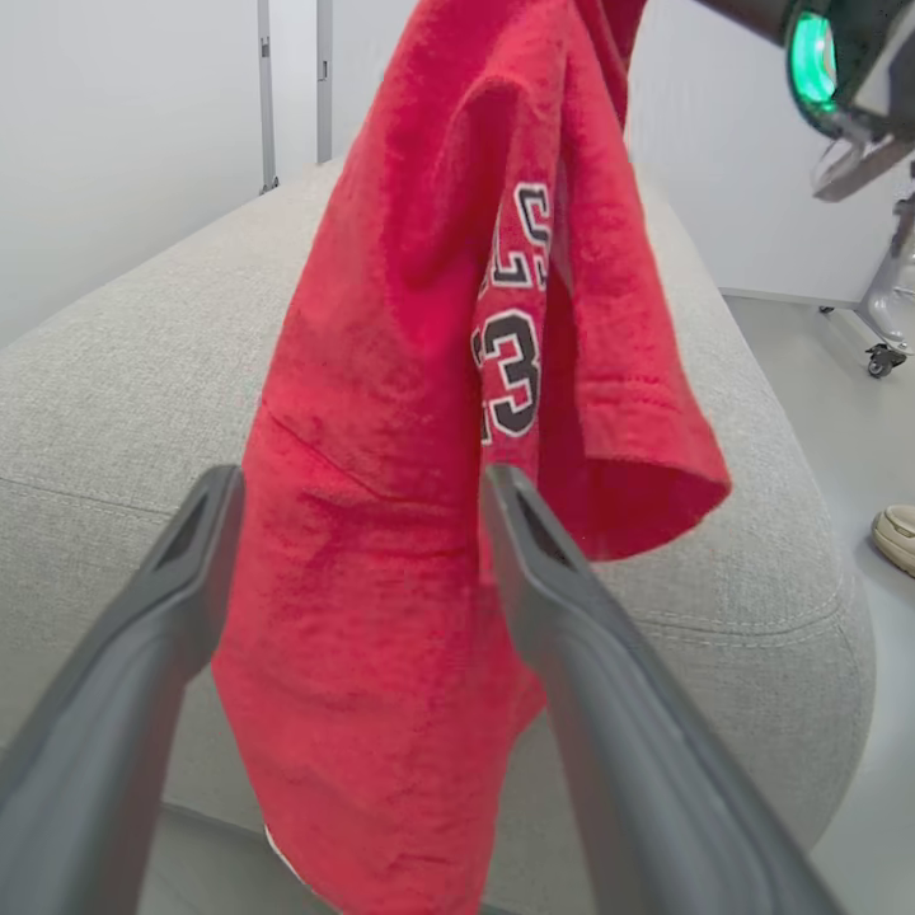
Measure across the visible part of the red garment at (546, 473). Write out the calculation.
Physical span ≈ 12.2 cm
Edge pixels: (266, 387), (698, 520)
Span in pixels = √((698 − 266)² + (520 − 387)²) = 452 px
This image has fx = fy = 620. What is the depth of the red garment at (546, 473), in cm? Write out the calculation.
Distance from the camera = focal length × physical span / span in pixels = 620 × 12.2 / 452 = 16.7 cm
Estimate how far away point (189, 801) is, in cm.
37.9
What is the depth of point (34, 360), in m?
0.384
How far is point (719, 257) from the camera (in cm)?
131.9
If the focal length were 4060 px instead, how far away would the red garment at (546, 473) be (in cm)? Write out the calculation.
Distance from the camera = focal length × physical span / span in pixels = 4060 × 12.2 / 452 = 109.6 cm
